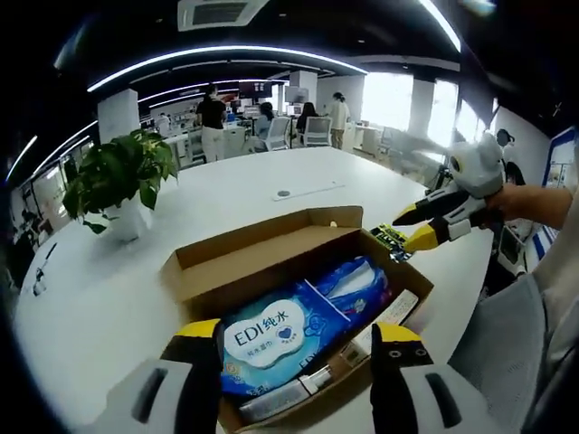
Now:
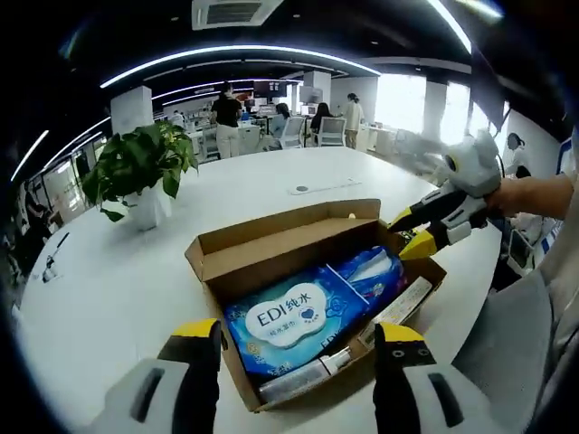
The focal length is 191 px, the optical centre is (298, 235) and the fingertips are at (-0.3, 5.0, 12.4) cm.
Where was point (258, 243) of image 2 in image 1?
[236, 256]
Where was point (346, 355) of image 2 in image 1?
[326, 374]
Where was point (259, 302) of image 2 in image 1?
[236, 321]
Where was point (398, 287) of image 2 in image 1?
[382, 302]
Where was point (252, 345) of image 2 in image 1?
[231, 365]
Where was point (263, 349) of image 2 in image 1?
[242, 369]
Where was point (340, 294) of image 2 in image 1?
[319, 311]
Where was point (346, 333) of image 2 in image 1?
[325, 352]
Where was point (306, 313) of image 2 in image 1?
[284, 333]
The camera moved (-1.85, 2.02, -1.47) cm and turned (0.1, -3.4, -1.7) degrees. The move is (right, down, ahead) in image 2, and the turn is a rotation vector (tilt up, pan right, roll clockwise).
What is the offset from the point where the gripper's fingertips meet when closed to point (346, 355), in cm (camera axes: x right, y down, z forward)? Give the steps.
Same point in image 1: (326, 374)
Lens distortion: too large to triangulate
Depth by eye: about 19.3 cm
Right of the camera: about 5.8 cm
Down from the camera: about 14.5 cm
Offset = (right, down, depth) - fingertips = (5.8, 14.5, 19.3) - (-0.3, 5.0, 12.4) = (6.1, 9.5, 6.9) cm
Between the fingers? no
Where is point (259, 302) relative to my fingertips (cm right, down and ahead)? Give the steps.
Same point in image 1: (236, 321)
Lens distortion: too large to triangulate
Depth by eye: about 24.3 cm
Right of the camera: about -5.3 cm
Down from the camera: about 9.0 cm
Offset = (right, down, depth) - fingertips = (-5.3, 9.0, 24.3) - (-0.3, 5.0, 12.4) = (-5.0, 4.0, 11.9) cm
Between the fingers? no
